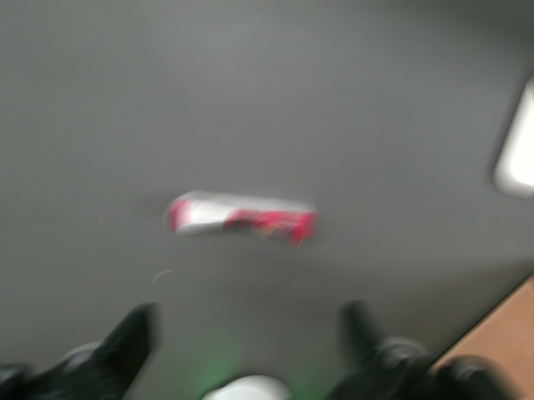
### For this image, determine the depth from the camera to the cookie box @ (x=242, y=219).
around 0.481 m

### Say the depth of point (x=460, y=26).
around 0.525 m

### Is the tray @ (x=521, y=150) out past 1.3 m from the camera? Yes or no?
no

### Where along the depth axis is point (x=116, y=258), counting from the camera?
around 0.615 m

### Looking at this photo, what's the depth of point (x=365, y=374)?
around 0.094 m

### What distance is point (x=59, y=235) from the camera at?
around 0.609 m

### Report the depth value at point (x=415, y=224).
around 0.590 m

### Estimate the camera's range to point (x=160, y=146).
around 0.573 m

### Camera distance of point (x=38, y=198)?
around 0.595 m

